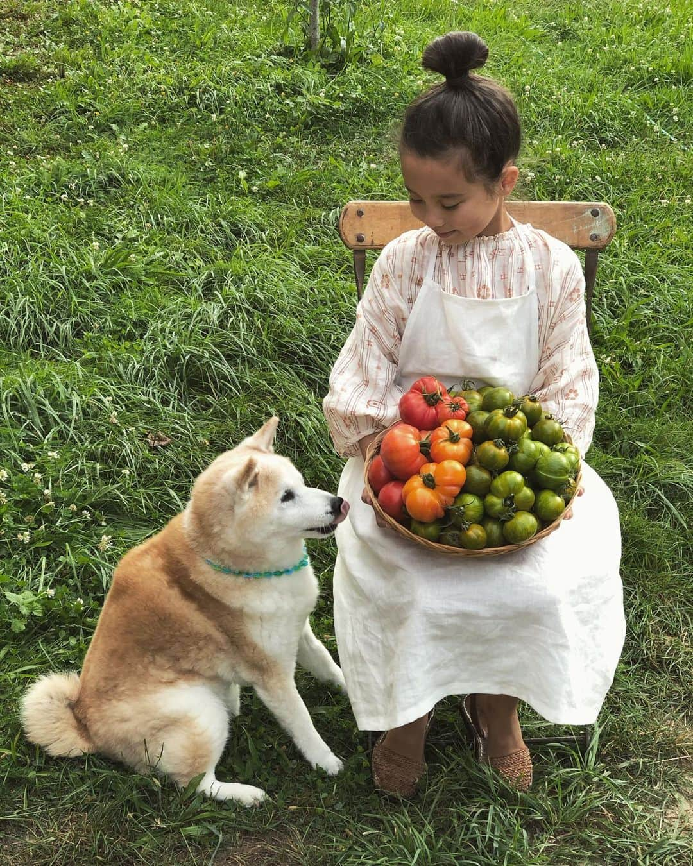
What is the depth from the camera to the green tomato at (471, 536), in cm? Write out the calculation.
Edges: (459, 537), (487, 537)
Real size across the view ≈ 8.4 cm
Size in pixels = 487 - 459 = 28 px
Focal length ≈ 820 px
Distance from the camera = focal length · real size / size in pixels = 820 · 8.4 / 28 = 246.0 cm
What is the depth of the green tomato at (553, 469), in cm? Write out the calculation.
Edges: (553, 451), (554, 491)
Real size across the view ≈ 12.4 cm
Size in pixels = √((554 - 553)² + (491 - 451)²) = 40 px
Distance from the camera = focal length · real size / size in pixels = 820 · 12.4 / 40 = 254.2 cm
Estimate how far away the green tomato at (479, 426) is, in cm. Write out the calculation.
Edges: (480, 409), (474, 442)
Real size across the view ≈ 10.9 cm
Size in pixels = √((480 - 474)² + (442 - 409)²) = 34 px
Distance from the camera = focal length · real size / size in pixels = 820 · 10.9 / 34 = 262.9 cm
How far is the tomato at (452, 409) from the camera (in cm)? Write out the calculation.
Edges: (436, 409), (468, 409)
Real size across the view ≈ 10.8 cm
Size in pixels = 468 - 436 = 32 px
Distance from the camera = focal length · real size / size in pixels = 820 · 10.8 / 32 = 276.8 cm
